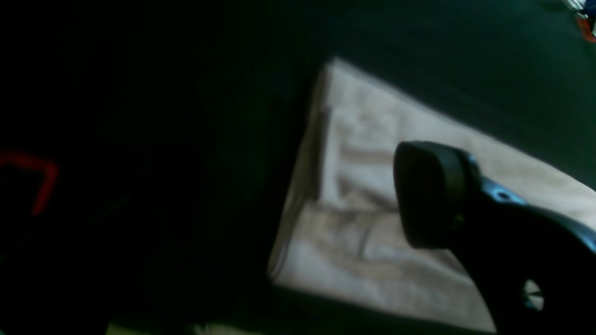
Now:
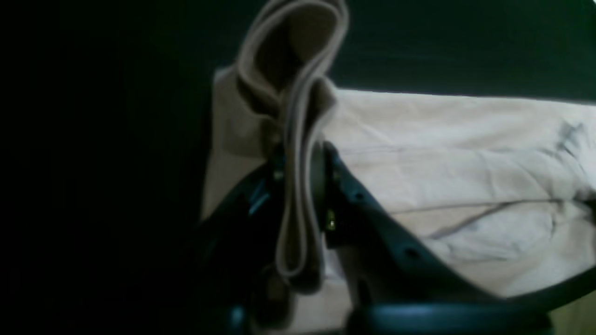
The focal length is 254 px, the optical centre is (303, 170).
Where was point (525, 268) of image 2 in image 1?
out of view
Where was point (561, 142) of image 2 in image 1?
out of view
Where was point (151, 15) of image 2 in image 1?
[399, 57]
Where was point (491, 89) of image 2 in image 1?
[582, 172]
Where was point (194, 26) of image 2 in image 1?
[423, 73]
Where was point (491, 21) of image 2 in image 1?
[582, 124]
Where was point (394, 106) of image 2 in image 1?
[530, 166]
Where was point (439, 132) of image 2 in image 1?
[555, 194]
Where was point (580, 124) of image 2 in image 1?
out of view
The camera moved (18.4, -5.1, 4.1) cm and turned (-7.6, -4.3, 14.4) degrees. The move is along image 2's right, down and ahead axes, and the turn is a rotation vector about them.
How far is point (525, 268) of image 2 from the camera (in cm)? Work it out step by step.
Match in image 1: out of view, so can't triangulate
Estimated depth: about 22.2 cm
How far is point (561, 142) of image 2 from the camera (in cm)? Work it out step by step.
Match in image 1: out of view, so can't triangulate
Estimated depth: about 25.5 cm
